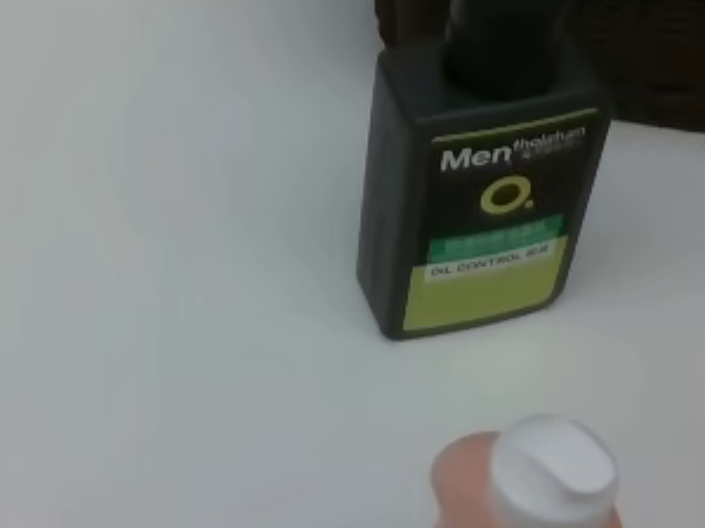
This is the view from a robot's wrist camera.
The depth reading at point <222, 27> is 64.0cm.
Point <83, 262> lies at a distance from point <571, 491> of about 25.1cm.
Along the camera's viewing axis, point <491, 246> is 50.3cm out.
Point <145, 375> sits 51.5cm from the camera.
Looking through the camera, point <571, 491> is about 36.2cm away.
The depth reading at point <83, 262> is 54.7cm.
